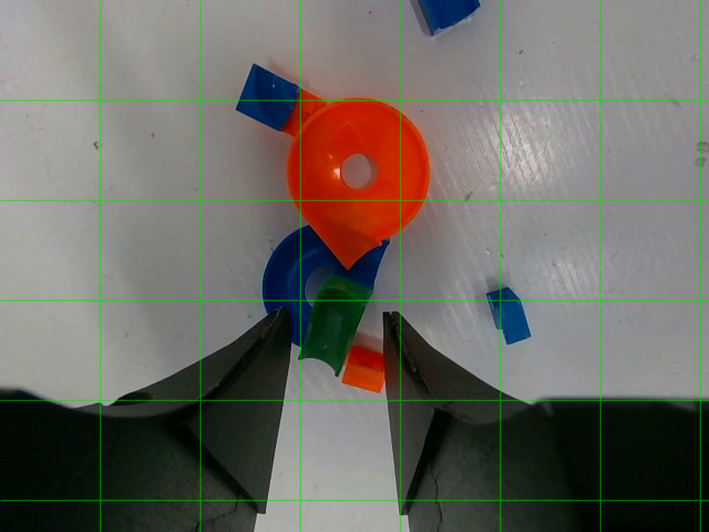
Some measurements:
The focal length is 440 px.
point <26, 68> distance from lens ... 0.16 m
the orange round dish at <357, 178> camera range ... 0.16 m
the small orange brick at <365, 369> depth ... 0.17 m
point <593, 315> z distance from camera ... 0.17 m
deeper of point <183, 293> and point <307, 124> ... point <183, 293>
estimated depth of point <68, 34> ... 0.15 m
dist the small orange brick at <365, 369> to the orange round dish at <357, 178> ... 0.07 m
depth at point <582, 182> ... 0.16 m
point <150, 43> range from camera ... 0.15 m
